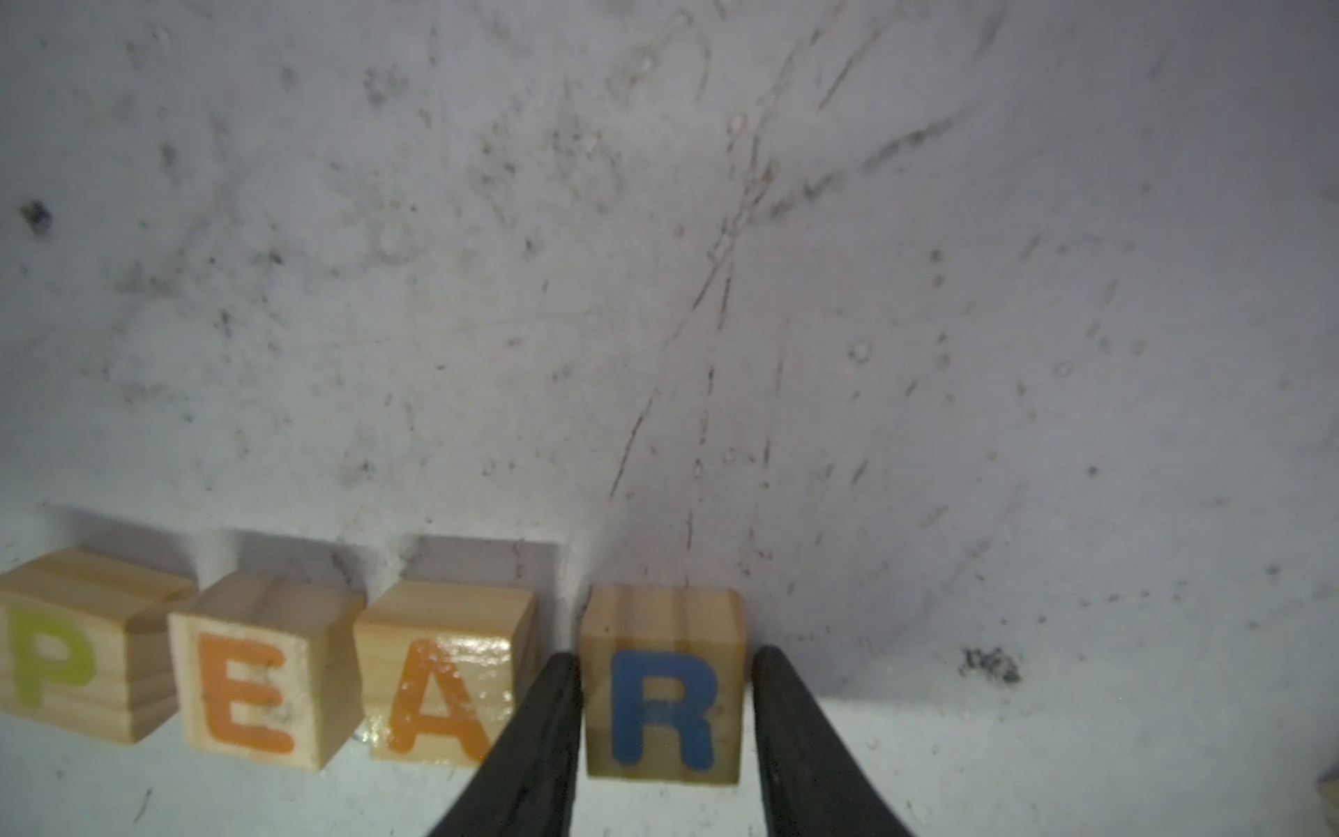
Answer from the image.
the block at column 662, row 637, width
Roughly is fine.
approx. 3 centimeters
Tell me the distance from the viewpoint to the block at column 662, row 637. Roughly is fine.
approx. 8 centimeters
